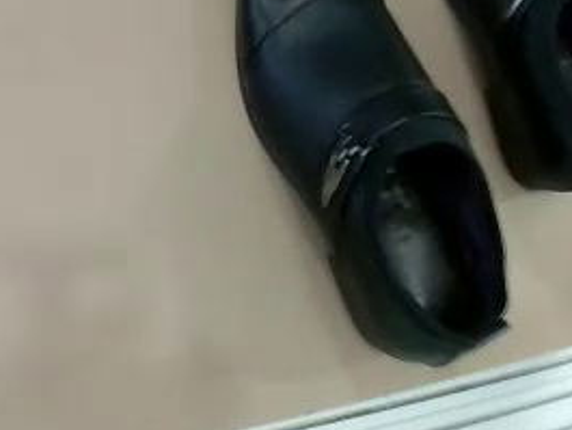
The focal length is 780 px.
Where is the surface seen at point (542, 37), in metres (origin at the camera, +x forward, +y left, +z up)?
(0.432, -0.149, 0.103)

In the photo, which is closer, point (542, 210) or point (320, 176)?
point (320, 176)

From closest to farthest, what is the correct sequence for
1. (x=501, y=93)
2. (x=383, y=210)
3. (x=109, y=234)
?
1. (x=383, y=210)
2. (x=109, y=234)
3. (x=501, y=93)

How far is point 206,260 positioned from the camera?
17.39 inches

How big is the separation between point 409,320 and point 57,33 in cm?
24.9

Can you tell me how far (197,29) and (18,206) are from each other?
0.146 m

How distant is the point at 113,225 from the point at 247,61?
120 millimetres

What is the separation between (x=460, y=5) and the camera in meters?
0.489

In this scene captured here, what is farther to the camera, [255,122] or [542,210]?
[542,210]

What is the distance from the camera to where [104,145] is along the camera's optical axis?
43.0cm

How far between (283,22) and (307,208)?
0.355ft

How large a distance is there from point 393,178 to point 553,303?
0.165 meters

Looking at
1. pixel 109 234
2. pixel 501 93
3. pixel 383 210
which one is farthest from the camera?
pixel 501 93

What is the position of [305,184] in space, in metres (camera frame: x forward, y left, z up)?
(0.424, -0.011, 0.016)

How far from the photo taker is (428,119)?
38.8 centimetres

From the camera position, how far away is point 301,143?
0.422 m

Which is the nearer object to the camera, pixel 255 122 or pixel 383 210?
pixel 383 210

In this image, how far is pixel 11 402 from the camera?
1.324 feet

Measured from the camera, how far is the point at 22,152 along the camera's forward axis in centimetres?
41.6

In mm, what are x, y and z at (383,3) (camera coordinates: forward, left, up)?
(450, -58, 124)

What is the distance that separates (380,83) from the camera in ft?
1.345

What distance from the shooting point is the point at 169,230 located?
17.22 inches

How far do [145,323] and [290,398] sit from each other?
0.096m
